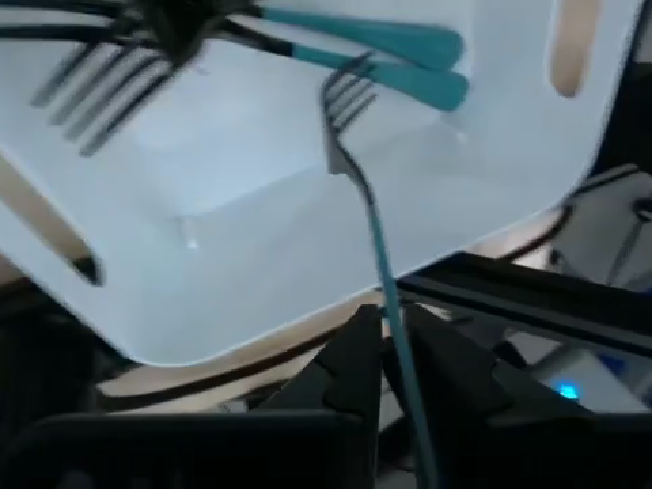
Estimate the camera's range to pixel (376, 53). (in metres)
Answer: approx. 0.196 metres
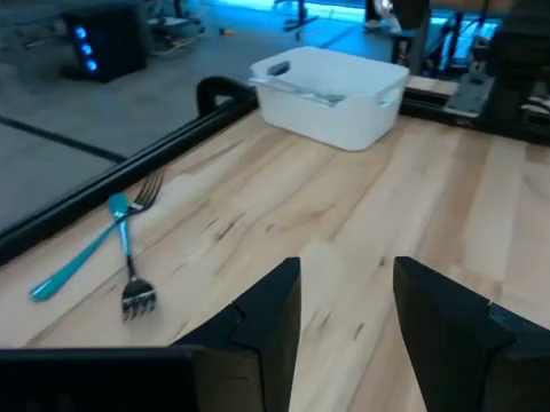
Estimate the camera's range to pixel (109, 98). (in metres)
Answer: approx. 3.023 metres
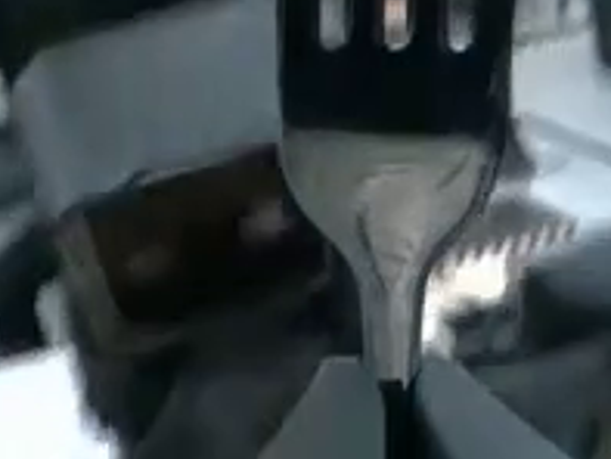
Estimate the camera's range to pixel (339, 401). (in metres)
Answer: approx. 0.093 metres
